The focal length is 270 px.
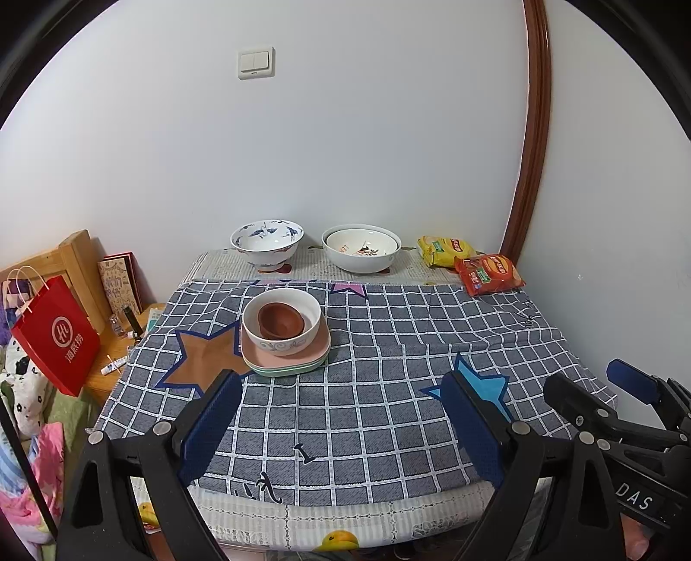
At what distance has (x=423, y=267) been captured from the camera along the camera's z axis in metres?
0.688

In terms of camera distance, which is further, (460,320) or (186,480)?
(460,320)

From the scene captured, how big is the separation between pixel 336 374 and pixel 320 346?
0.050m

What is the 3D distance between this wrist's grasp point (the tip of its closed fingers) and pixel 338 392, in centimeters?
26.7

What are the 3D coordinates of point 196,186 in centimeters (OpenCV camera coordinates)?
(-39.7, -31.3, 60.4)

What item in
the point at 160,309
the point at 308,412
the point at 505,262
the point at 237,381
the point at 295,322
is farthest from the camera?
the point at 160,309

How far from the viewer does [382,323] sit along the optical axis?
0.505 meters

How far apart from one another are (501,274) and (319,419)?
546mm

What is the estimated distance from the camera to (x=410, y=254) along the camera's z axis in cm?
73.9

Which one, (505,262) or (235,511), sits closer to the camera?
(235,511)

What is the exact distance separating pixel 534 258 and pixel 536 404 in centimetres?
55.1

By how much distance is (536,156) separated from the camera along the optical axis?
56.8 centimetres

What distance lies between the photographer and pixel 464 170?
0.651 m

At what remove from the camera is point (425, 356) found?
429 mm

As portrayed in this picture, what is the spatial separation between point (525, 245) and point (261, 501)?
3.164 ft

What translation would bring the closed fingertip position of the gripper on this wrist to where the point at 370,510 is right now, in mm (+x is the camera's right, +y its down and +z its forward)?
(35, 214, 111)

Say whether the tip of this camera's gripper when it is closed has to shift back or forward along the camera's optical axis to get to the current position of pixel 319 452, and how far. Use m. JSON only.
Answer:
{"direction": "forward", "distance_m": 0.169}

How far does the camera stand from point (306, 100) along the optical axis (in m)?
0.510

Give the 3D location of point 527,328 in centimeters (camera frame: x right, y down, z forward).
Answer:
(40.4, 6.1, 47.2)

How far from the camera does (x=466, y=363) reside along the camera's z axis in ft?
1.401

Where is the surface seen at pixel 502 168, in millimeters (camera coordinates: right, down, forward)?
(504, -413, 643)

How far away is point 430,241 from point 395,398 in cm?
47.2

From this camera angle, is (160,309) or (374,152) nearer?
(374,152)

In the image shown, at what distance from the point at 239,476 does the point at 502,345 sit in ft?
1.653

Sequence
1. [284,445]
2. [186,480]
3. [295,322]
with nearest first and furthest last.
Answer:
[186,480] → [284,445] → [295,322]

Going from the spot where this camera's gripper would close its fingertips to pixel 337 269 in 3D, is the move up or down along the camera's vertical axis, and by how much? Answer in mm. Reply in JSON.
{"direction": "up", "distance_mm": 111}

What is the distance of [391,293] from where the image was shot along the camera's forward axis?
1.879 feet
